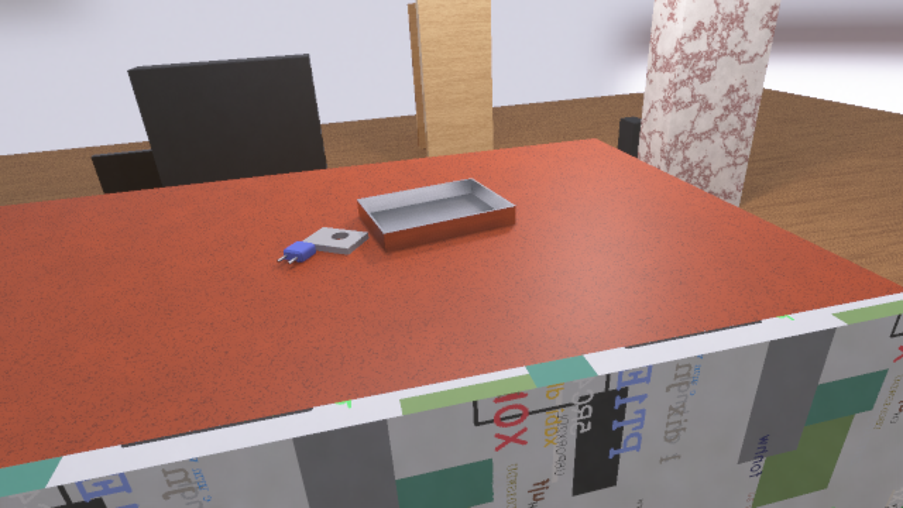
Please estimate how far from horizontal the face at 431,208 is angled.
2 deg
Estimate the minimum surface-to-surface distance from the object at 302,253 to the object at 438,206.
9 cm
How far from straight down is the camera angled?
64 deg
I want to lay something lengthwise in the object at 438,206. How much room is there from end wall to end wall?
21 cm
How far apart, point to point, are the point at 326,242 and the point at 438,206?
22 cm
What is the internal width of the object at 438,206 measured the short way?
15 cm
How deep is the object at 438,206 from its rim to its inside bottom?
3 cm
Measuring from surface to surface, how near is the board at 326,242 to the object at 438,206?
1 cm
